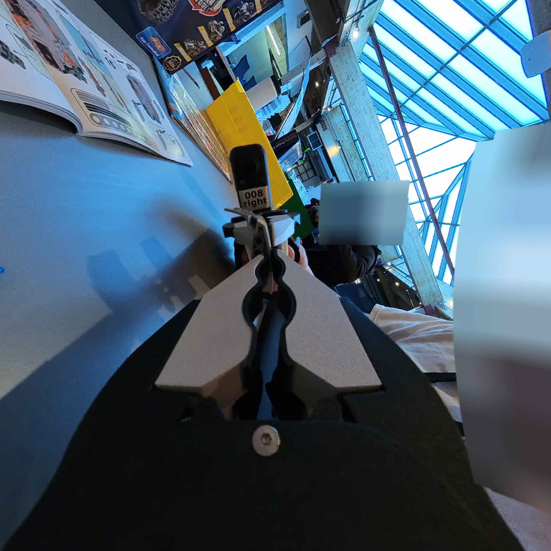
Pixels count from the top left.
**Question:** Which has more distance from the camera: point (309, 488) or point (322, 375)? Use a full sentence.
**Answer:** Comparing point (322, 375) with point (309, 488), the object at greater depth is point (322, 375).

**Question:** How much farther from the camera is point (126, 226) than point (32, 436)? Round it. Use a full sentence.
**Answer:** Compared with point (32, 436), point (126, 226) is farther from the lens by 8 cm.

**Question:** Less than 14 cm from the camera: is that where point (298, 290) is?
**Answer:** Yes

**Question:** What distance is point (471, 36) from the camera at? Round it. Use a full sentence.
**Answer:** The camera sees point (471, 36) at a depth of 456 cm.

**Question:** Please tell me the depth of point (456, 11) as seen from the camera. Round it. Use a full sentence.
**Answer:** Point (456, 11) appears at a camera distance of 439 cm.

